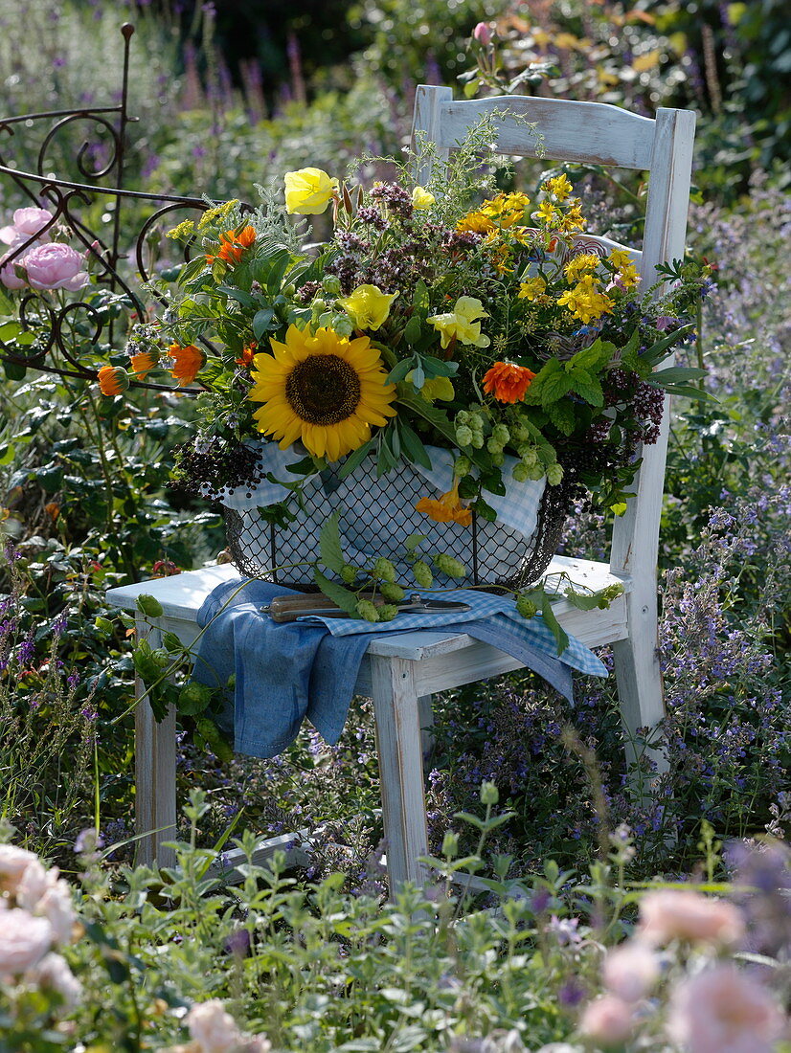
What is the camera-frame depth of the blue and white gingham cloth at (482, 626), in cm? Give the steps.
Edge pixels: (297, 622), (605, 667)
Actual size across the line of sight ≈ 32.3 cm
Size in pixels = √((605 − 297)² + (667 − 622)²) = 311 px
Focal length ≈ 2820 px
Depth = focal length × actual size / size in pixels = 2820 × 32.3 / 311 = 292.9 cm
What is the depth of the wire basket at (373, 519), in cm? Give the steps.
Edge pixels: (227, 519), (563, 519)
Actual size across the line of sight ≈ 35.3 cm
Size in pixels = 563 − 227 = 336 px
Depth = focal length × actual size / size in pixels = 2820 × 35.3 / 336 = 296.3 cm
